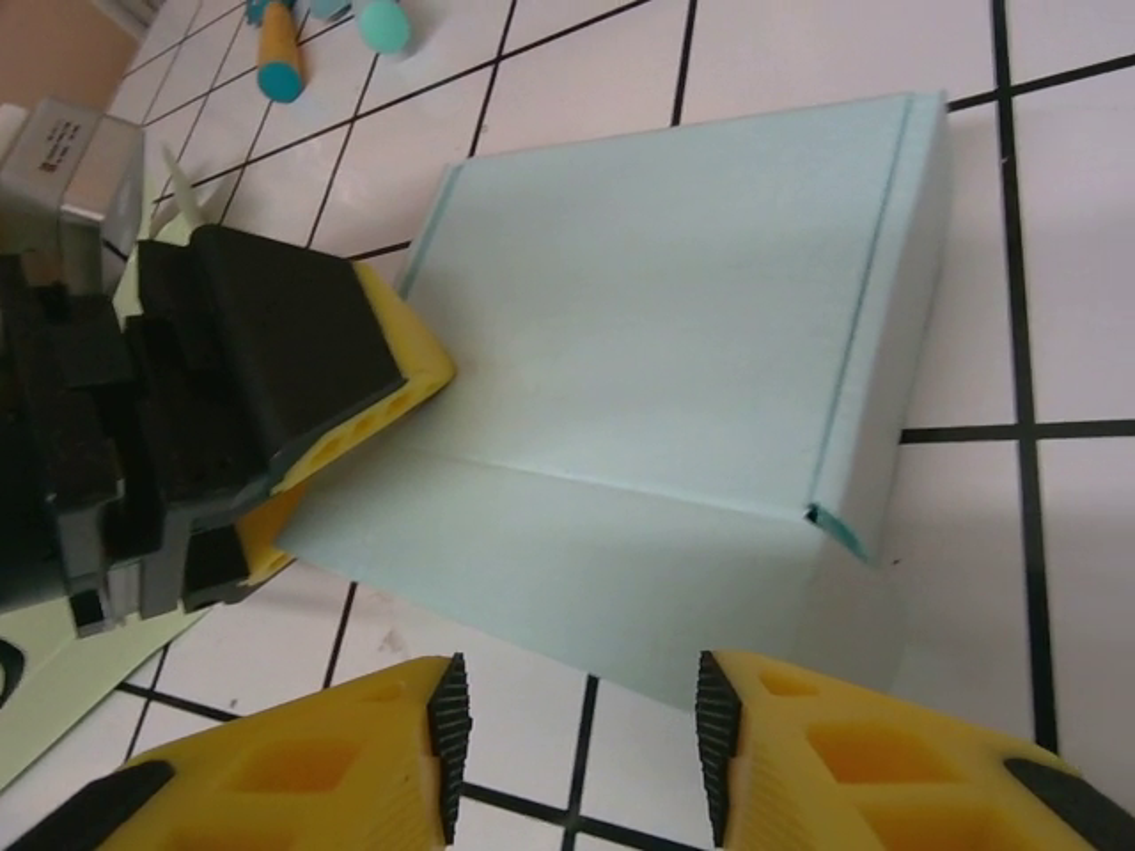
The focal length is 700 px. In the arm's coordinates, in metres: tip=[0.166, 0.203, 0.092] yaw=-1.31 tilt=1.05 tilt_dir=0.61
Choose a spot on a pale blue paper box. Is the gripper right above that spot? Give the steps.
Pale blue paper box: pixel (674, 302)
Going straight down, the gripper lands at: (776, 736)
Gap right in the image ≈ 0.002 m
Gap up in the image ≈ 0.093 m
Image right, in the arm's axes = (cos(yaw), sin(yaw)) = (cos(-1.31), sin(-1.31)) = (0.258, -0.966)
Image up, in the arm's axes = (-sin(yaw), cos(yaw)) = (0.966, 0.258)
Move = gap right · image right + gap up · image up = 0.002 · (0.258, -0.966) + 0.093 · (0.966, 0.258) = (0.090, 0.022) m
Target = tip + move = (0.166, 0.203) + (0.090, 0.022) = (0.256, 0.225) m
Length of the move = √(0.090² + 0.022²) = 0.093 m
Lined up (within 0.02 m)? 0.093 ≥ 0.02, so no
